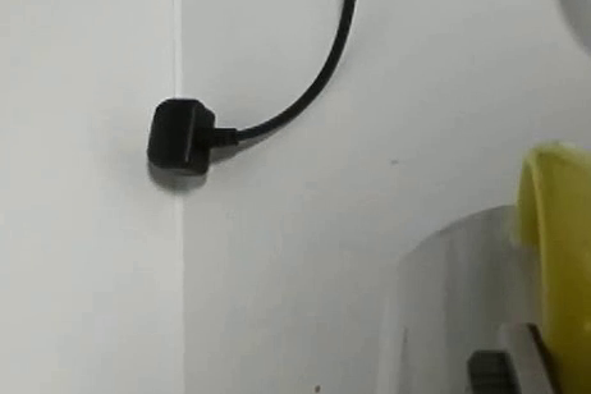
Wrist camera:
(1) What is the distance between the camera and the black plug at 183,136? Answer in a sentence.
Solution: It's 58.6 cm away.
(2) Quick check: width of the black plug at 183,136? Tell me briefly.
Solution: The black plug at 183,136: about 4.8 cm.
